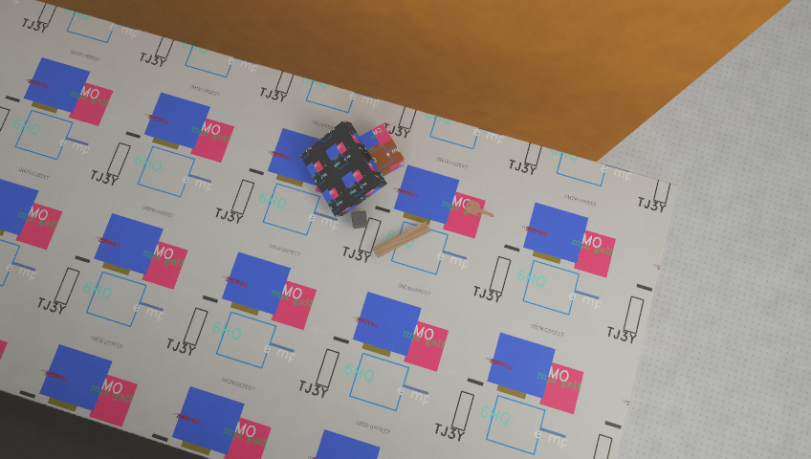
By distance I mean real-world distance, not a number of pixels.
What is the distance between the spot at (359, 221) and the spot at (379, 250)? 7cm
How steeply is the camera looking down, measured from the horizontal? 80°
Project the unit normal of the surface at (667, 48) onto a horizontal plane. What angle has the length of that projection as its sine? 90°
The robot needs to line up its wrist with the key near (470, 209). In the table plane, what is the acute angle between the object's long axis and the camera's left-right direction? 24°
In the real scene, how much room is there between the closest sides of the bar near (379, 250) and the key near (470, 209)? 8cm
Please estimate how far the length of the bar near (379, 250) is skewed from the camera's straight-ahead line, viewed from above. 63°
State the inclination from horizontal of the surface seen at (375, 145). 0°
